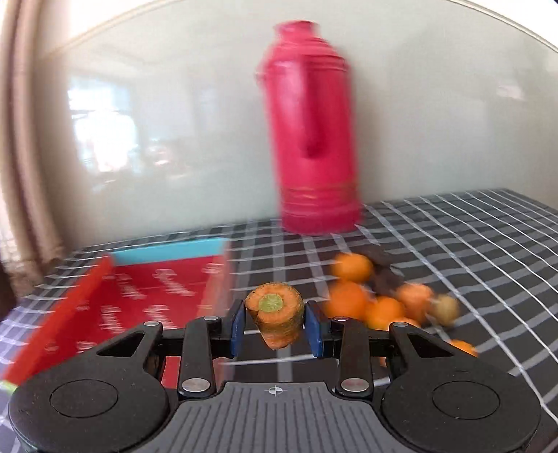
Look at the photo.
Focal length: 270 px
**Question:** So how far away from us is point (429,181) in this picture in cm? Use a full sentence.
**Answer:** Looking through the camera, point (429,181) is about 54.4 centimetres away.

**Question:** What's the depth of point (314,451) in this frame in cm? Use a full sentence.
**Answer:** Point (314,451) is at a depth of 3.8 centimetres.

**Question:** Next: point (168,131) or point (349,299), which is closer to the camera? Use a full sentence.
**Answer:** In this photo, of point (168,131) and point (349,299), the one closer to the camera is point (349,299).

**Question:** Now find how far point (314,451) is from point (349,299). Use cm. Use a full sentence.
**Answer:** A straight line from point (349,299) to point (314,451) would be 18.4 centimetres long.

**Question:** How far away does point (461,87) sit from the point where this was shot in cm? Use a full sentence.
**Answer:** Point (461,87) lies at roughly 47.5 centimetres from the camera.

